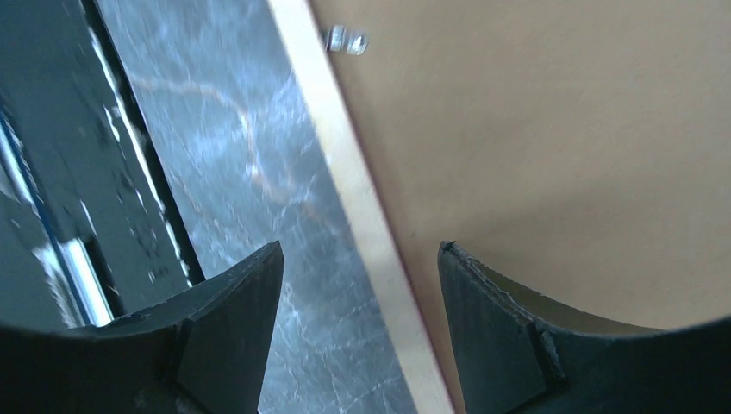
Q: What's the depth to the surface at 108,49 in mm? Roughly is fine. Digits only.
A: 180
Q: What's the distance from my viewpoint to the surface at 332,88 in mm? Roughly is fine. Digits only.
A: 158
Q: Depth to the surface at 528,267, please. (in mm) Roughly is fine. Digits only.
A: 172
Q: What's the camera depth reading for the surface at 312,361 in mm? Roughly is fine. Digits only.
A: 186
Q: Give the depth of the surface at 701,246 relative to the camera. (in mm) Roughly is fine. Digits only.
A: 167
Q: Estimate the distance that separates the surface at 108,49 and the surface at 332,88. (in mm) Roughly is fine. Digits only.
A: 116
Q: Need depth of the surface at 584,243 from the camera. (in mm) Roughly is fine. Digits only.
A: 170
